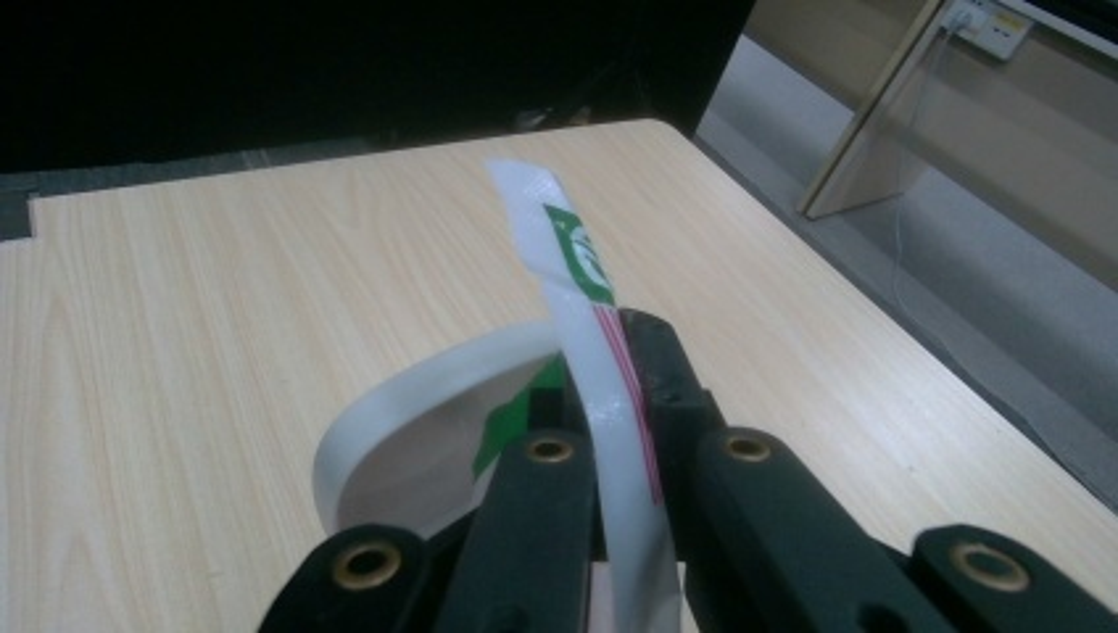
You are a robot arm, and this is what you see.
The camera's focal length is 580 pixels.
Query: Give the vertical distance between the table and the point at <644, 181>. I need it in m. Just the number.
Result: 0.000
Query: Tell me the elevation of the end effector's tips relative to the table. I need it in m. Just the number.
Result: 0.199
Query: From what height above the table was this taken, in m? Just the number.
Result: 0.283
